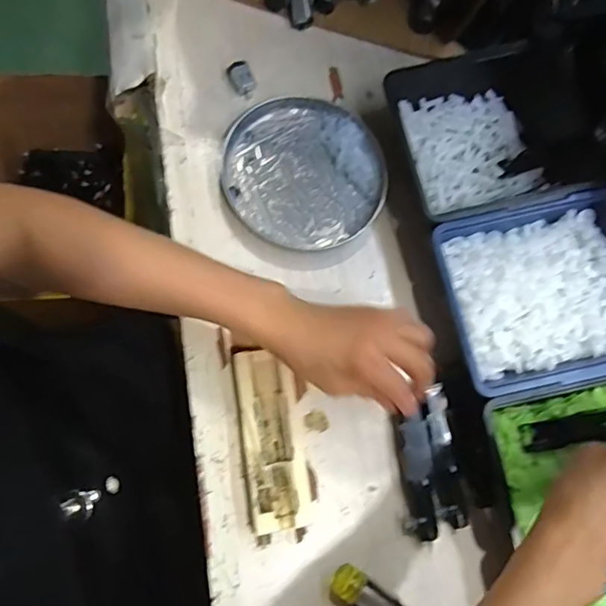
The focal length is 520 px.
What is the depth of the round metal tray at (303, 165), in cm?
48.1
